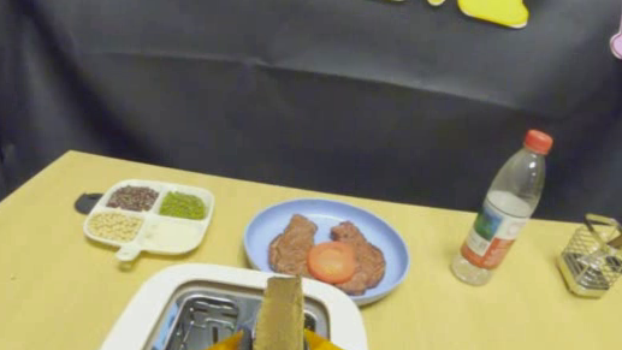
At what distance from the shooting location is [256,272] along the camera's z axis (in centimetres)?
20.8

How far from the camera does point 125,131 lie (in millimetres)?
696

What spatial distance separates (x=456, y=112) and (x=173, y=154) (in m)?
0.559

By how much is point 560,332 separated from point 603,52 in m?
0.672

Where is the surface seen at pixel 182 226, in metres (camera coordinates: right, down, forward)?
(-0.162, 0.076, 0.470)

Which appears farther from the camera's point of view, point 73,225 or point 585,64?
point 585,64

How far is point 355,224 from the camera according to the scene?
544 millimetres

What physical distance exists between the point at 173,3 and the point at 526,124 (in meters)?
0.741

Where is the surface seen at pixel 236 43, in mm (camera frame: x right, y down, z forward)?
(-130, -268, 645)

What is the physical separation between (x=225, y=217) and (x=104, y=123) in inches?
14.77

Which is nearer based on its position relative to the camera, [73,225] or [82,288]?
[82,288]

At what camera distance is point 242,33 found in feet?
2.090

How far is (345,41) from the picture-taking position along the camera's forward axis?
655 mm

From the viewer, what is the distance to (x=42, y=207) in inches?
18.26

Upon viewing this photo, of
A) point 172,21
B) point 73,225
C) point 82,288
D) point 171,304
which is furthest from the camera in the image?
point 172,21

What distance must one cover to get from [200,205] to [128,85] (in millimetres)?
332

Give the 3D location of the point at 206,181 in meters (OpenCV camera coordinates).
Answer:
(-0.172, 0.012, 0.626)

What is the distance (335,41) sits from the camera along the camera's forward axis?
654mm

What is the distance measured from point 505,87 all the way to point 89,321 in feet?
2.617

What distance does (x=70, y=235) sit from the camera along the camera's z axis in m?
0.426

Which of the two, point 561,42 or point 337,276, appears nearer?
point 337,276

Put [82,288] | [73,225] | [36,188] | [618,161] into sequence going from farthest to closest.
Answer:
[618,161] → [36,188] → [73,225] → [82,288]

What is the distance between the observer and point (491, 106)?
0.699 metres
